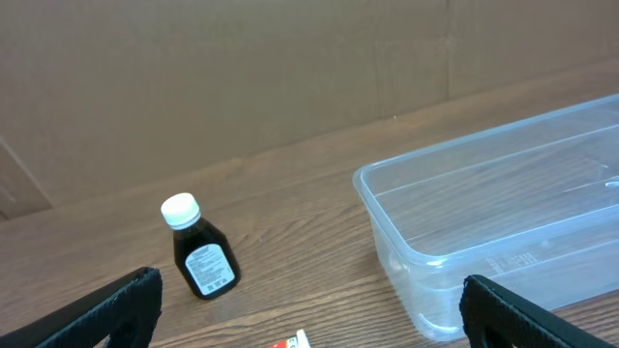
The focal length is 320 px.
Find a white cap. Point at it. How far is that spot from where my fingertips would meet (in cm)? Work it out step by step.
Where the fingertips would meet: pixel (307, 286), depth ≈ 9.5 cm
White cap: pixel (179, 208), depth ≈ 27.6 cm
Ahead = object depth - fingertip depth = 27.6 - 9.5 = 18.1 cm
Right of the fingertips ≈ -11.5 cm
Down from the fingertips ≈ -0.4 cm
Straight-line distance = √(ahead² + right² + down²) = √(18.1² + (-11.5)² + (-0.4)²) = 21.4 cm
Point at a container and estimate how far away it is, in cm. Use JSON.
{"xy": [493, 204], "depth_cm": 34.9}
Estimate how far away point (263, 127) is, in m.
0.594
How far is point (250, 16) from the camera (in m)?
0.503
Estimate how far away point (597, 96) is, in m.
0.506
